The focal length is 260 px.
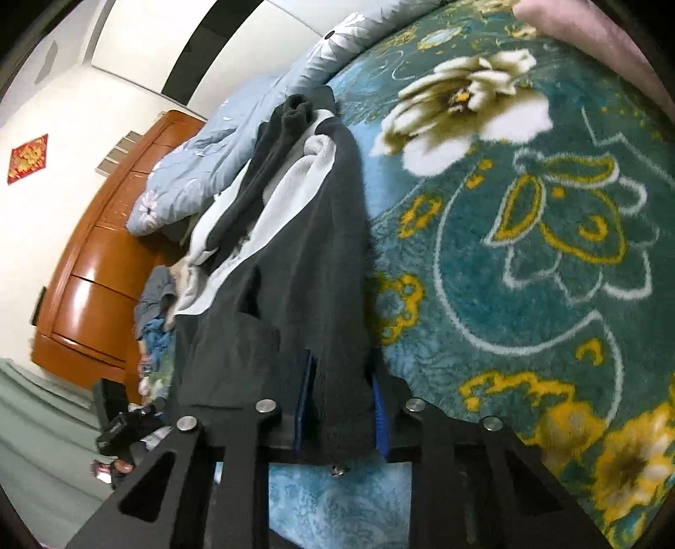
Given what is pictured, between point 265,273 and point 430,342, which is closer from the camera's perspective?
point 430,342

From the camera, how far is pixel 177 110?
125.0cm

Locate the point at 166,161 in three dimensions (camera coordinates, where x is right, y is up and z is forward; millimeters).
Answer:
(-752, 574, 857)

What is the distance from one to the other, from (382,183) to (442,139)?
2.02 inches

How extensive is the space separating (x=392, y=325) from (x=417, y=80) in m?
0.236

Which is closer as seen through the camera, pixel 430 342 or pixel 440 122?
pixel 430 342

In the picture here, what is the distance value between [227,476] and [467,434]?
0.070m

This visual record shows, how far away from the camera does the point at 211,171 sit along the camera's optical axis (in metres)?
0.740

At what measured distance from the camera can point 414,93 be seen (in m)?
0.176

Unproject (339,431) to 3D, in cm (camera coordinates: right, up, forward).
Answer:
(0.1, -5.7, 9.4)

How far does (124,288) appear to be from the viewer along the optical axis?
83.2 centimetres

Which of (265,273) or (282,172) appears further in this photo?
(282,172)

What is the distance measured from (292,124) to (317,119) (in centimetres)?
2.9

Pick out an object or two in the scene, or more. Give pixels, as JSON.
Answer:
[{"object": "jacket", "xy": [295, 262]}, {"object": "wooden headboard", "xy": [97, 270]}]

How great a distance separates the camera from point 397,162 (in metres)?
0.156

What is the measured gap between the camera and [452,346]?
0.094 metres

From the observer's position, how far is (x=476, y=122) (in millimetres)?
113

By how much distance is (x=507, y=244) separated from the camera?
0.284 ft
